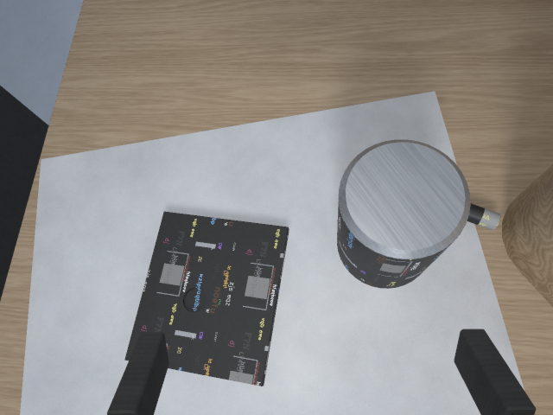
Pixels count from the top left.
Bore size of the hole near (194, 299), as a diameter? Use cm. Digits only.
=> 2.0
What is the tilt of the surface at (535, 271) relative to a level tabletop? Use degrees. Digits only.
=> 90
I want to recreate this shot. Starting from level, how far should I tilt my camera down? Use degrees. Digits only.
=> 69
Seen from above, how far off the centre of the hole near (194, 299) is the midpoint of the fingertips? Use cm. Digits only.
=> 10.9
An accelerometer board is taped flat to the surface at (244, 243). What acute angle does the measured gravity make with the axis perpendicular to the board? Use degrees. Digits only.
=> 0
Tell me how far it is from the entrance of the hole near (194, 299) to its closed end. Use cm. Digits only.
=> 0.3
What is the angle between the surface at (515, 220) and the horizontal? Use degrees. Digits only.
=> 90
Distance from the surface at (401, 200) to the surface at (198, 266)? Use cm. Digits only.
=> 18.0
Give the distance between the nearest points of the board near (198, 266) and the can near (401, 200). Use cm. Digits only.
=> 4.0
